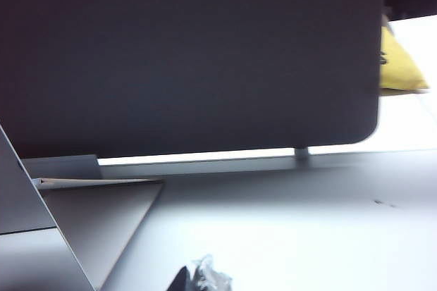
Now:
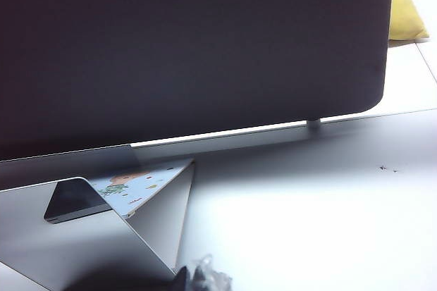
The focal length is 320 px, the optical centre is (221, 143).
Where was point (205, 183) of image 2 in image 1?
[169, 204]
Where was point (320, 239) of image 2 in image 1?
[297, 274]
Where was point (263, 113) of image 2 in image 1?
[246, 131]
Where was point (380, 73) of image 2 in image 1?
[377, 94]
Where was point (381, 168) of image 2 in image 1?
[376, 202]
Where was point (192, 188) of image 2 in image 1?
[153, 208]
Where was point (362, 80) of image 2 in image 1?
[357, 101]
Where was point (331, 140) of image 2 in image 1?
[320, 171]
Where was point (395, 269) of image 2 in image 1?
out of view
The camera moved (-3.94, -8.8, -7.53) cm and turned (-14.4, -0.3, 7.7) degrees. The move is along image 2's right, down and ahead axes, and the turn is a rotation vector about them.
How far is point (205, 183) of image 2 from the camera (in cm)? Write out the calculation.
Same point in image 1: (169, 204)
Lens distortion: small
With the camera's turn undone = (169, 204) rotated by (14.4, 0.3, -7.7) degrees = (175, 129)
Parallax in y = 129 - 183 = -54 px
Pixels from centre = 129 - 143 = -14 px
Depth = (focal length * move down - pixels from centre * move ahead) / parallax = (320 * (-8.8) - (-14) * (-7.53)) / (-54) = (-2816 - 105.42) / (-54) = -2921.42 / (-54) = 54.1 cm
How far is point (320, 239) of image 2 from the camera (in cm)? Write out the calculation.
Same point in image 1: (297, 274)
Lens distortion: small
With the camera's turn undone = (297, 274) rotated by (14.4, 0.3, -7.7) degrees = (305, 177)
Parallax in y = 177 - 239 = -62 px
Pixels from centre = 177 - 143 = 34 px
Depth = (focal length * move down - pixels from centre * move ahead) / parallax = (320 * (-8.8) - 34 * (-7.53)) / (-62) = (-2816 - (-256.02)) / (-62) = -2559.98 / (-62) = 41.3 cm
